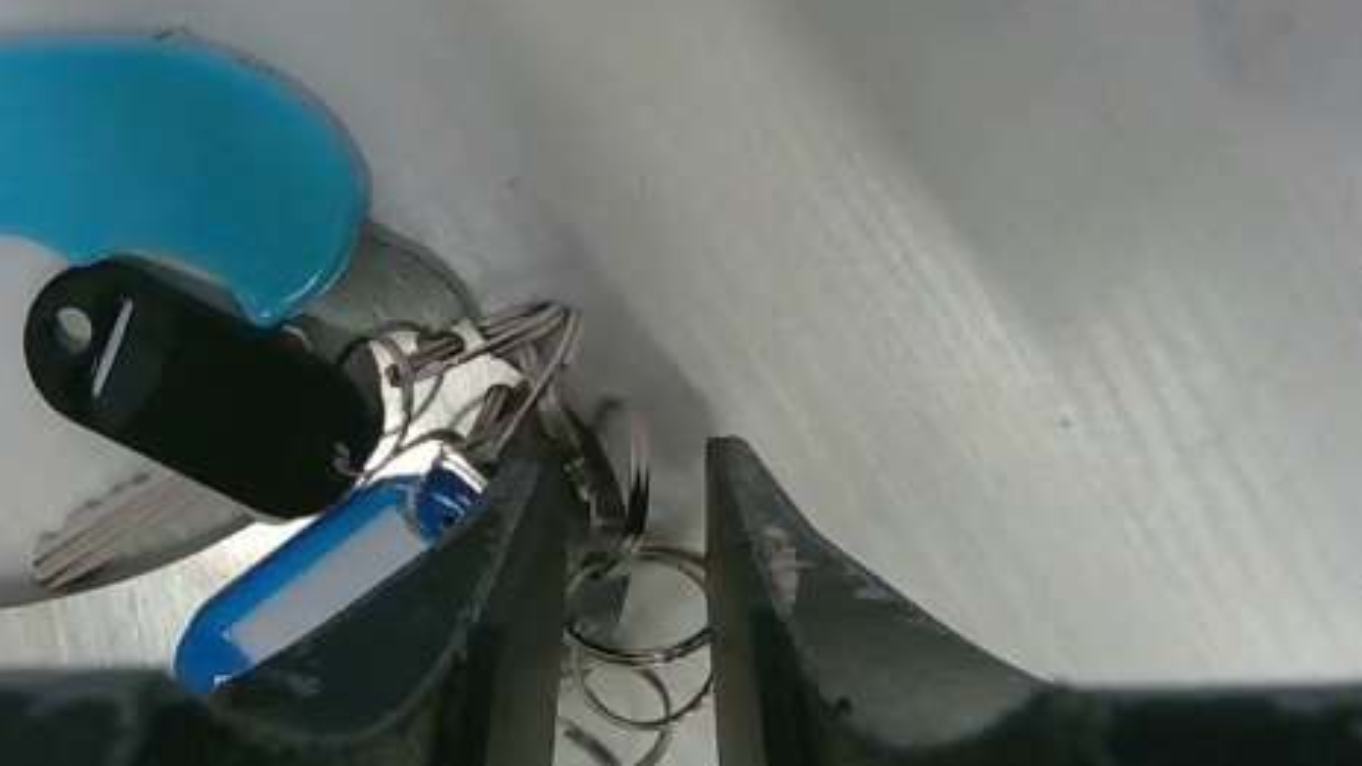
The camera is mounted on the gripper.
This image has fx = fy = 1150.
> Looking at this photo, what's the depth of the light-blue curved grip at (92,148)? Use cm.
Approximately 14.1 centimeters
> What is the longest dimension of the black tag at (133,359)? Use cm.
Approximately 4.7 centimeters
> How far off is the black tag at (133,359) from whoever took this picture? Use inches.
Approximately 5.7 inches
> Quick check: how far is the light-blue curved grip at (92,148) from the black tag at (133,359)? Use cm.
Approximately 2.7 centimeters
